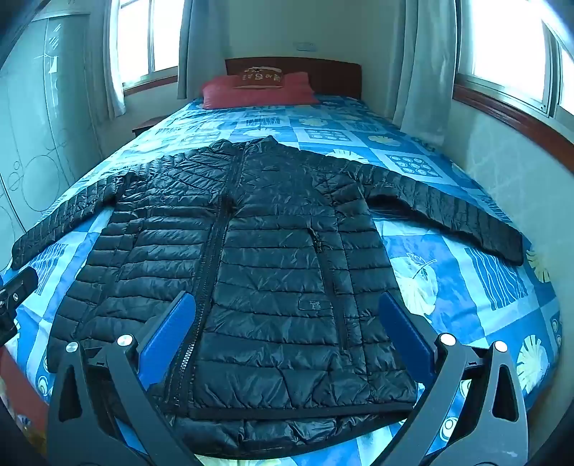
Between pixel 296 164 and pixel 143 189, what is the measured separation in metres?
0.377

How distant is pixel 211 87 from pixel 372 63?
1.254m

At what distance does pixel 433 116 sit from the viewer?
62.0 cm

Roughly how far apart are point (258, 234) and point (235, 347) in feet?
0.586

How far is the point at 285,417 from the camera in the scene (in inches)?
5.77

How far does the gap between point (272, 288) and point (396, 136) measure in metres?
0.929

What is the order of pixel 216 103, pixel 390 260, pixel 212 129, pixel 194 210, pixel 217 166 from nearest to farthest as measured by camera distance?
1. pixel 390 260
2. pixel 194 210
3. pixel 217 166
4. pixel 212 129
5. pixel 216 103

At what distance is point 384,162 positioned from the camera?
61.3 cm

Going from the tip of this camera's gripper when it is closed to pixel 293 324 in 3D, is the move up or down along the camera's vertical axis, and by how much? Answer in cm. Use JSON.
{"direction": "down", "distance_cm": 6.5}

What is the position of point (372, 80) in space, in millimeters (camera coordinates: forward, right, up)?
(1290, 640, 1153)

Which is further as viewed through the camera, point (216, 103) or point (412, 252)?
point (216, 103)

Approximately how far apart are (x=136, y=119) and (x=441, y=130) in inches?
99.78

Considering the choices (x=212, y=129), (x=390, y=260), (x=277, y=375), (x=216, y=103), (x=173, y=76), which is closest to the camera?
(x=277, y=375)

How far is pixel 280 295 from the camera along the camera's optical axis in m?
0.260

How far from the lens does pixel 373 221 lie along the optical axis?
366 millimetres

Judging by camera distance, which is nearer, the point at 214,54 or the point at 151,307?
the point at 151,307

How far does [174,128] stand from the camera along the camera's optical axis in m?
0.944

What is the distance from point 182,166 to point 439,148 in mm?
910

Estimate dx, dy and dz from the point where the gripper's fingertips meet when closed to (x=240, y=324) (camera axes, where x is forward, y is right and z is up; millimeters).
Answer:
(96, -53, -63)

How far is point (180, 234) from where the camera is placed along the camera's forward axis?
32.9cm

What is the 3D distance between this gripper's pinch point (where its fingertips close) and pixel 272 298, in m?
0.134

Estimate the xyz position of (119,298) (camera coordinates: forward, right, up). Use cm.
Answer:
(22.3, -22.6, -8.8)

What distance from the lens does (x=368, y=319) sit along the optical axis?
9.35 inches

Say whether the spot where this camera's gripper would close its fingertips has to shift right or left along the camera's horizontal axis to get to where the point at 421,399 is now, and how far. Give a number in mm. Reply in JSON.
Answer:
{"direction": "right", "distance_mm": 39}

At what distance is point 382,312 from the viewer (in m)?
0.102

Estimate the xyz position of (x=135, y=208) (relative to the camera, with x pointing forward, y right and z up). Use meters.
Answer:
(0.375, -0.313, 0.051)
